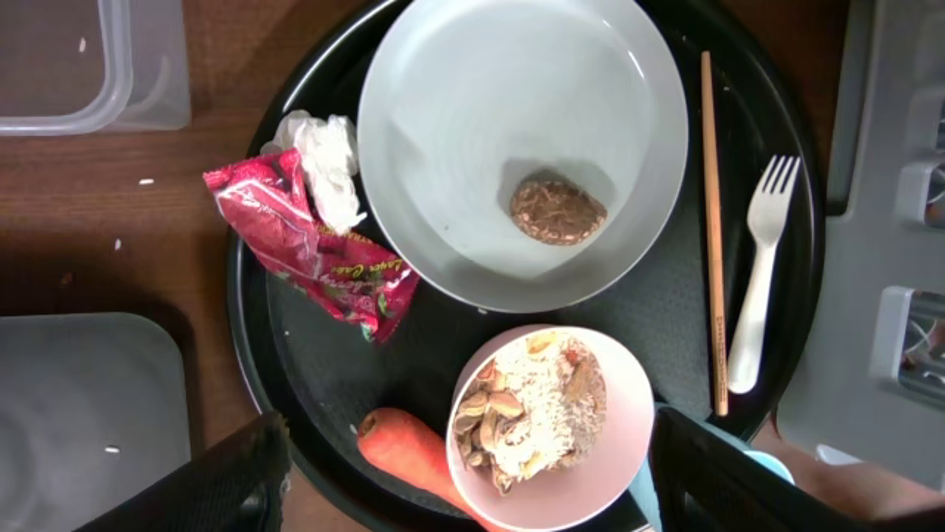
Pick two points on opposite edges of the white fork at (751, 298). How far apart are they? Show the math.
Physical span: about 16.0 cm
Edge pixels: (733, 392), (780, 157)
Span in pixels = sqrt((780 - 733)^2 + (392 - 157)^2) = 240 px
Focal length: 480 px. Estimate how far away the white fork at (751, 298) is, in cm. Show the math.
Depth = focal length * physical span / span in pixels = 480 * 16.0 / 240 = 32.0 cm
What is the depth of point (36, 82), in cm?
22.7
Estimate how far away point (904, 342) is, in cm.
27.9
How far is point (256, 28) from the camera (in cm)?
24.4
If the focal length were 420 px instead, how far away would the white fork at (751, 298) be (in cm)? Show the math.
Depth = focal length * physical span / span in pixels = 420 * 16.0 / 240 = 28.0 cm
